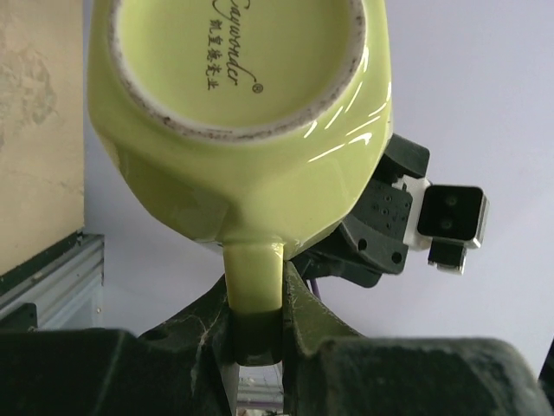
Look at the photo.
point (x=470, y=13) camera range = 52.9 cm
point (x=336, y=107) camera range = 7.1 cm
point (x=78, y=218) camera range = 52.8 cm
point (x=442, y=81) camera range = 55.6 cm
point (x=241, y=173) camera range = 7.0 cm
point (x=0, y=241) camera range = 36.5 cm
